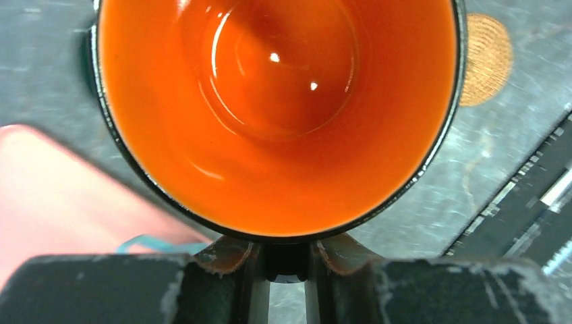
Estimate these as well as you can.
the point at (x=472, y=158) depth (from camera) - 35.1cm.
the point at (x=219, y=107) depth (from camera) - 13.1cm.
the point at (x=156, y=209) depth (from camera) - 34.8cm.
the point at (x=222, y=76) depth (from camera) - 13.3cm.
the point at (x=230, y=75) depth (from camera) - 13.5cm.
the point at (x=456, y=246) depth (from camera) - 37.2cm.
